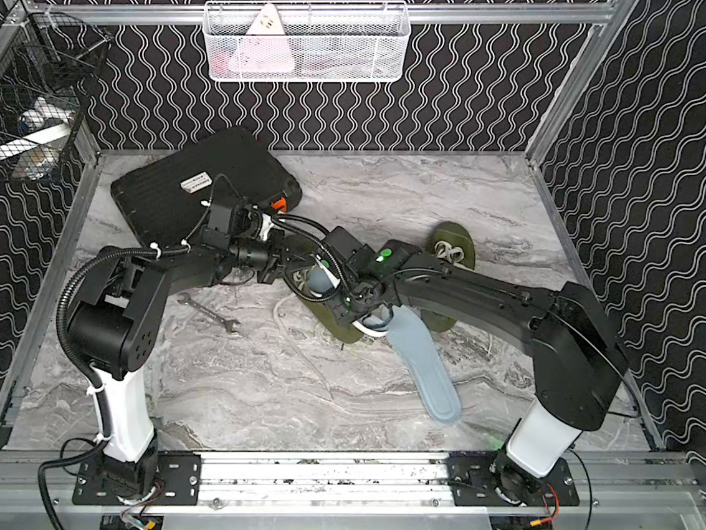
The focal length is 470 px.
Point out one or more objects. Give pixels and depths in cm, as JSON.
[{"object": "silver combination wrench", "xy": [229, 323], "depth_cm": 92.7}]
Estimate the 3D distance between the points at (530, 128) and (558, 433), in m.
0.86
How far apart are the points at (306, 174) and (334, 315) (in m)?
0.49
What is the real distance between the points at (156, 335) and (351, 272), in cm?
28.1
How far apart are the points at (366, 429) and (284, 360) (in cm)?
19.0
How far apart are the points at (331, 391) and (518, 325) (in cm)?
45.6
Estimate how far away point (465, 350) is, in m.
0.90
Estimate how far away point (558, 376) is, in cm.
45.7
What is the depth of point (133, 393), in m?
0.59
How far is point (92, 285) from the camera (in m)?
0.54
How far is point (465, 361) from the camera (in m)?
0.89
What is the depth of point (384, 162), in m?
1.22
